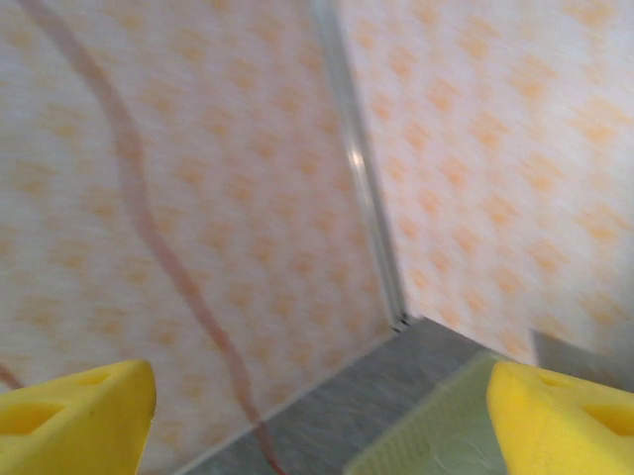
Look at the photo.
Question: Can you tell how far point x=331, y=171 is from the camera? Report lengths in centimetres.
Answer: About 78.1 cm

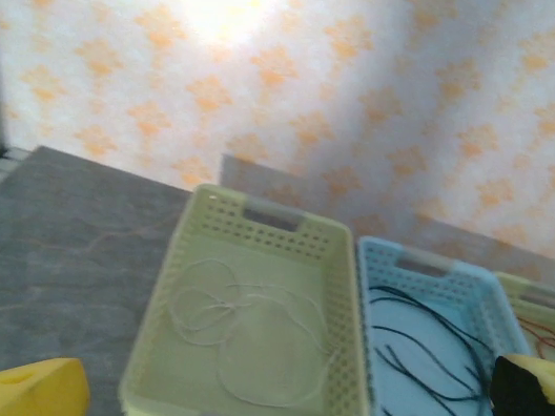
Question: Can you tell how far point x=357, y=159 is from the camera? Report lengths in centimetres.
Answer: About 58.3 cm

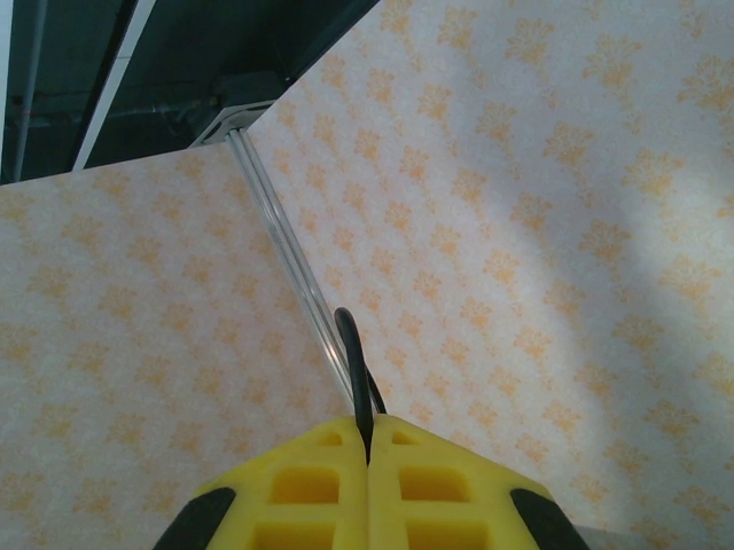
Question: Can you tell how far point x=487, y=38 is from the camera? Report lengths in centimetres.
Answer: About 53.4 cm

